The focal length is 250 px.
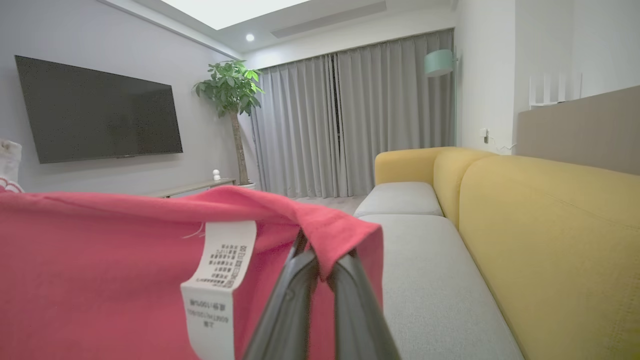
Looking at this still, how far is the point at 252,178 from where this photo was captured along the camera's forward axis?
395.3 centimetres

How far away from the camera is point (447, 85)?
3036 mm

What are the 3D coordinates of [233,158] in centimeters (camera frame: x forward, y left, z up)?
(358.5, 126.2, 59.5)

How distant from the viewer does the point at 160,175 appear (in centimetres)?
250.1

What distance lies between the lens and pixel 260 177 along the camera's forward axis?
4169 millimetres

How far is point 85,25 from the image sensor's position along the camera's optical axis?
6.162ft

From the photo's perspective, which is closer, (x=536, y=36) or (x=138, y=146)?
(x=536, y=36)

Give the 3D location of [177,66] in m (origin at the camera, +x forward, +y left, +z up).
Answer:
(2.727, 1.609, 1.499)

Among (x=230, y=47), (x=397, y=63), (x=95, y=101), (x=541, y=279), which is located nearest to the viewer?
(x=541, y=279)

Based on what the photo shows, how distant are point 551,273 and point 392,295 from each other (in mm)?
351

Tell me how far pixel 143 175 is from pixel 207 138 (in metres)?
0.98

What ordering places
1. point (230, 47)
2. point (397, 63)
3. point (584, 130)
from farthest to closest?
1. point (230, 47)
2. point (397, 63)
3. point (584, 130)

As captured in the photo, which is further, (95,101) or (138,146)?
(138,146)

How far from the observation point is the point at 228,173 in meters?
3.47

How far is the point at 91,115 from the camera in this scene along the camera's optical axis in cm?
188.6

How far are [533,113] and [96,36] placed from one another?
3.16 meters

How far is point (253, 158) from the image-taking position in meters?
4.04

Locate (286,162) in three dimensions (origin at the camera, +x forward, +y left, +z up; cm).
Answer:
(396.6, 55.0, 60.1)

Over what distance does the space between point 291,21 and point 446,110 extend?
2248 millimetres

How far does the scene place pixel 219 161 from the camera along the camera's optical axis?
3307mm

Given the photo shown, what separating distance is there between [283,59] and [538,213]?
12.683 ft

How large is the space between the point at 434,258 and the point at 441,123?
2807 mm

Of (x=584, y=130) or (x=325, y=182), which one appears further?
(x=325, y=182)
